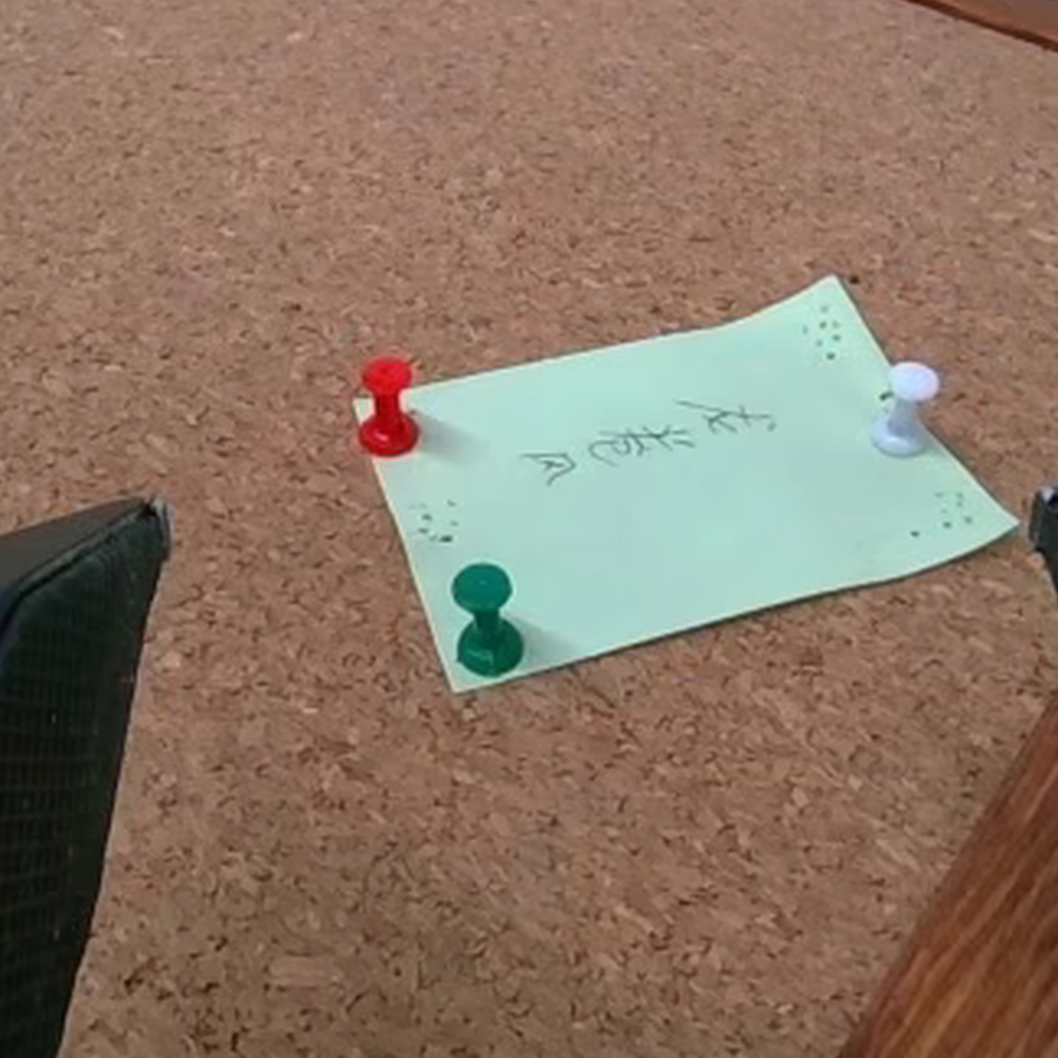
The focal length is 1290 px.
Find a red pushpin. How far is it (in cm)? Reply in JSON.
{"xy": [383, 435], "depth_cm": 17.6}
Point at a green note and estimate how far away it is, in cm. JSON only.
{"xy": [674, 484], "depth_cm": 17.1}
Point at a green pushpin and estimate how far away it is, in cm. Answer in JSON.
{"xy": [494, 648], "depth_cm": 15.2}
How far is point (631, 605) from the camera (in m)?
0.157
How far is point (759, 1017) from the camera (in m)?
0.123
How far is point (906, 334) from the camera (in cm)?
19.5
